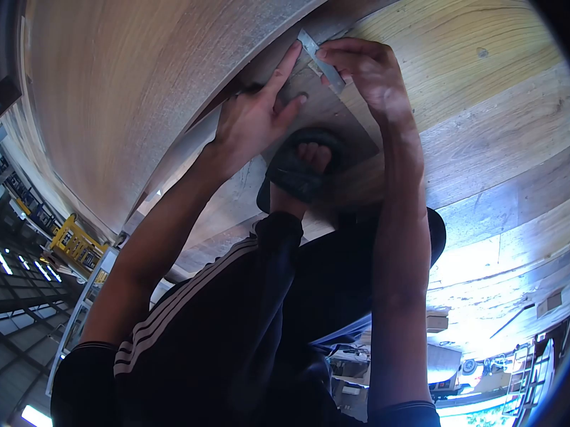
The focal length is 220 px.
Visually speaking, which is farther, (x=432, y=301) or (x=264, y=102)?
(x=432, y=301)

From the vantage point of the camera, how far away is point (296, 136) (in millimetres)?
383

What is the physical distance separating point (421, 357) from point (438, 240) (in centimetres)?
25.3

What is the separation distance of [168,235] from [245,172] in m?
0.28

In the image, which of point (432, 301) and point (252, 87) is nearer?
point (252, 87)

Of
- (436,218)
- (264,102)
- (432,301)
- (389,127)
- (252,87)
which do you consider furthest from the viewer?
(432,301)

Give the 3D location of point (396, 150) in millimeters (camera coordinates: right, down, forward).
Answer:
(139, -75, 237)

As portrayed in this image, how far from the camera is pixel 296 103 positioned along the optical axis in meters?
0.30

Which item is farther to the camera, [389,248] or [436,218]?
[436,218]

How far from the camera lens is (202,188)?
11.75 inches

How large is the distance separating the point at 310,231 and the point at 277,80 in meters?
0.45

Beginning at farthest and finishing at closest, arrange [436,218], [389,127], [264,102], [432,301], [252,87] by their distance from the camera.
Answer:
1. [432,301]
2. [436,218]
3. [252,87]
4. [264,102]
5. [389,127]

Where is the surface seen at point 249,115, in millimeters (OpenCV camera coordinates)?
(-45, -129, 268)

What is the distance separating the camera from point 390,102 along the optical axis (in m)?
0.20

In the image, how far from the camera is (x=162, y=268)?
0.29 m

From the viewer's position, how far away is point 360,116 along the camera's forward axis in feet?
1.08

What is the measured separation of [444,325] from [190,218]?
1.38m

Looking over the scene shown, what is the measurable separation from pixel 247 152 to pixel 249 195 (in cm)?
29.2

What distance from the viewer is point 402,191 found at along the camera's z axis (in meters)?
0.25

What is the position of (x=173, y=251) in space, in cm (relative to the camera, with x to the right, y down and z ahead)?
(-17.4, 6.2, 30.9)

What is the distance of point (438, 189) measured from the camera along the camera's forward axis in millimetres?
382

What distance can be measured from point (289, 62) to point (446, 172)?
13.92 inches

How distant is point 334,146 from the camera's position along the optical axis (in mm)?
371
